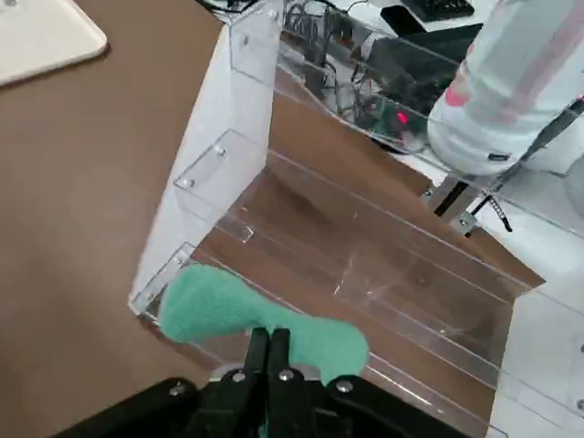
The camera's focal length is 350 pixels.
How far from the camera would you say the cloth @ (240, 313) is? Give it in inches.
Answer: ~6.2 in
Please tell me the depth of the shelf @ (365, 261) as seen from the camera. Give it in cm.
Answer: ~40.9 cm
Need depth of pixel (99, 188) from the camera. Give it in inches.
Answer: ~16.2 in
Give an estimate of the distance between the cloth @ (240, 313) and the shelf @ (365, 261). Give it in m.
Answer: ~0.273 m
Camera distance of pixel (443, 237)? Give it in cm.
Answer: ~43.5 cm
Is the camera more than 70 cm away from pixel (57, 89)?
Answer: No
